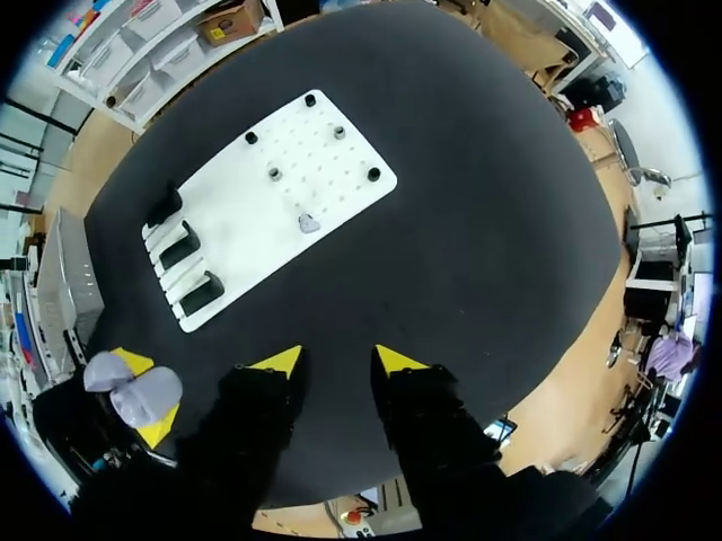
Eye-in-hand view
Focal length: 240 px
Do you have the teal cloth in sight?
no
At which pixel can you see the board, and how far away, in centimetres?
(243,231), 23.1 cm
